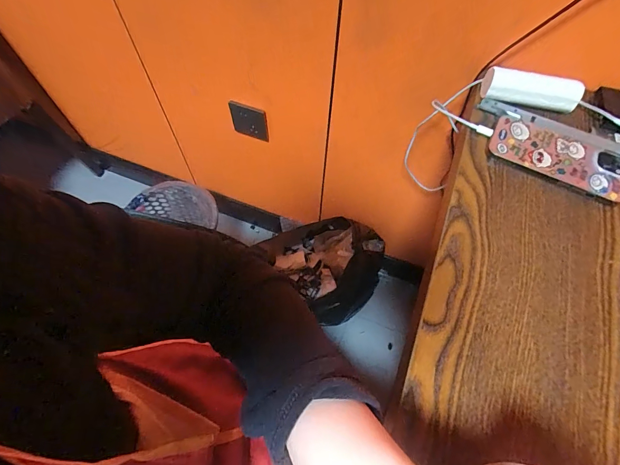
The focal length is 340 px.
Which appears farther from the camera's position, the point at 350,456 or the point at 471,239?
the point at 471,239

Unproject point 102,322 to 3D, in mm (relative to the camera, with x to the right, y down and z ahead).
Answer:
(-153, 66, 257)

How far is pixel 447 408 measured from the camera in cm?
26.4

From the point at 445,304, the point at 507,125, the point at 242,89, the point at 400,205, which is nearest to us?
the point at 445,304

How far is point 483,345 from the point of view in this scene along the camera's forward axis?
0.28 meters

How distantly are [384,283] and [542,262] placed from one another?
2.287 ft

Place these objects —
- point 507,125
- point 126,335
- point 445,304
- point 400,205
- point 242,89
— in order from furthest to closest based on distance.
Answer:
point 400,205, point 242,89, point 507,125, point 445,304, point 126,335

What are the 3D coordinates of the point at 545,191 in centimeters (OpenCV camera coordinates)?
(24.8, -4.3, 35.3)

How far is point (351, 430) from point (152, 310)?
0.17m

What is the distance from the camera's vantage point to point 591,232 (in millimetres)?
334

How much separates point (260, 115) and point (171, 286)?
551mm

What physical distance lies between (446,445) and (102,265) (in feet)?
0.92

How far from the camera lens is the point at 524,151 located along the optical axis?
0.36m

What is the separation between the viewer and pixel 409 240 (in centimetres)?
86.0

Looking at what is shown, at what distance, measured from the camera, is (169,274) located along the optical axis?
0.870ft

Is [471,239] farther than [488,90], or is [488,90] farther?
[488,90]

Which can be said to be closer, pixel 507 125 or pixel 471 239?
pixel 471 239

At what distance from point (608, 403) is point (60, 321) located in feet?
1.36

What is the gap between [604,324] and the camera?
0.962ft

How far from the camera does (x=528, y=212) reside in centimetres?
34.4

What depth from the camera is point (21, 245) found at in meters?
0.21

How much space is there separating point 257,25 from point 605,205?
1.488 feet

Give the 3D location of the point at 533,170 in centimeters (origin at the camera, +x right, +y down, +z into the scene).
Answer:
(24.0, -6.7, 35.9)
